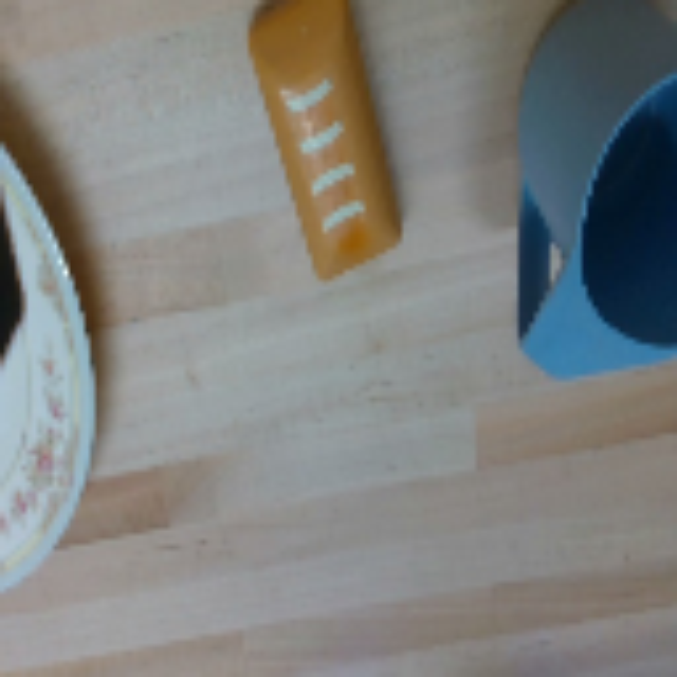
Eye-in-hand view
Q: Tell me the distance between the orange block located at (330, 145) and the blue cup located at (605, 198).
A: 13.6 cm.
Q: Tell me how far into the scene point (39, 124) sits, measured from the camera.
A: 31.4 cm.
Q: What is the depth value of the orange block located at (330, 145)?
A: 29.4 cm.
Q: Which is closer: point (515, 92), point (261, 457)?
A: Point (515, 92).
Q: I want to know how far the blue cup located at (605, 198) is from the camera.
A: 31.9 cm.
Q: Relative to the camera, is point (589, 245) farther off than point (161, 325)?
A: Nope.
